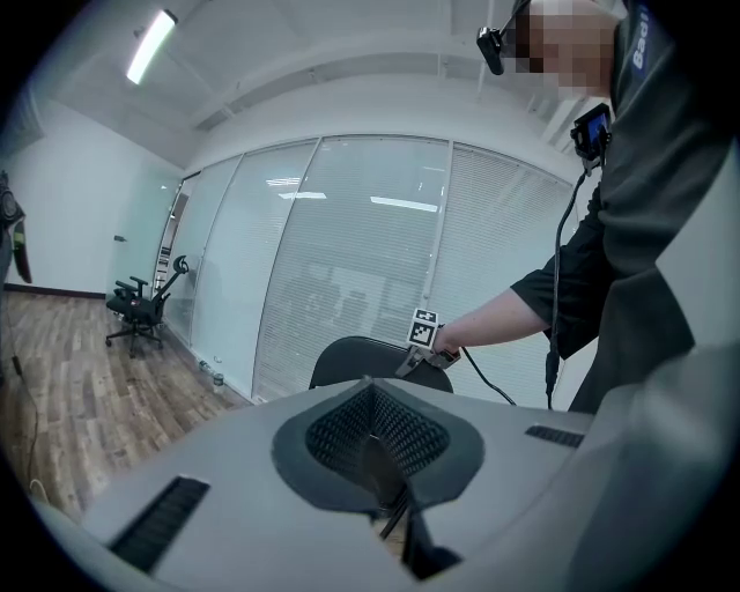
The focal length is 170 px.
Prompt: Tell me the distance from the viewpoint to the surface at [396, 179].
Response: around 1.080 metres

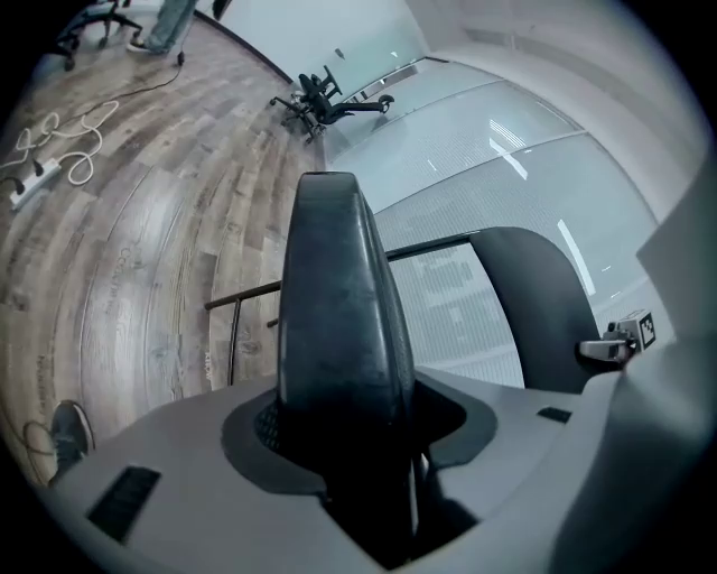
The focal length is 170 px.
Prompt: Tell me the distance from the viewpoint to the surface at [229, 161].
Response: around 0.669 metres

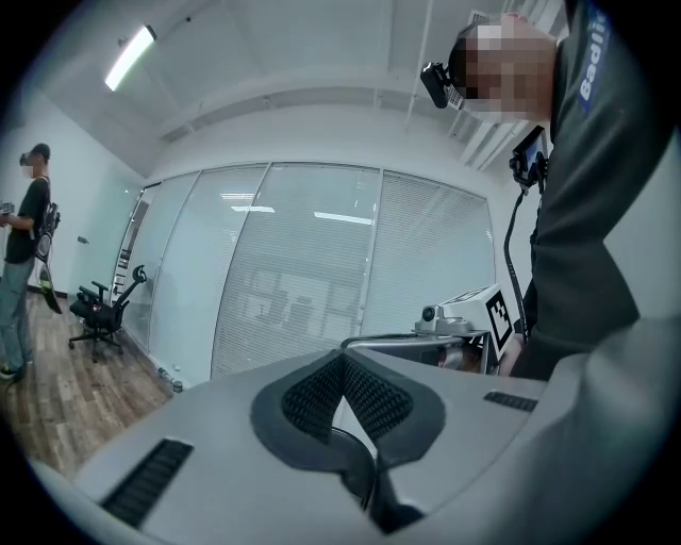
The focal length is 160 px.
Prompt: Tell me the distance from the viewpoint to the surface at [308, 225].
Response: around 1.231 metres

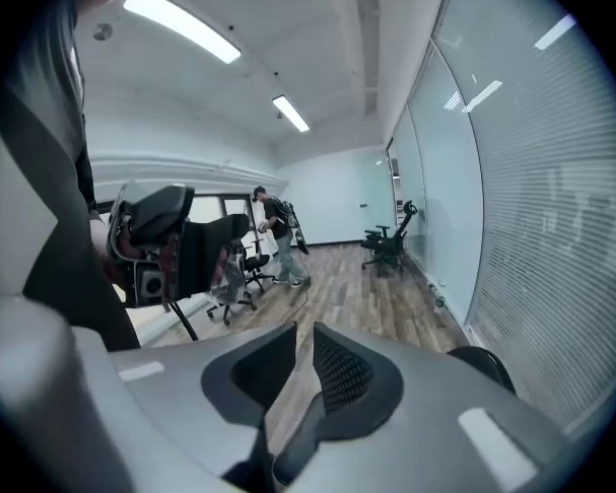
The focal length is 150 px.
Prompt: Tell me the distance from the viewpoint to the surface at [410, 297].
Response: around 1.581 metres

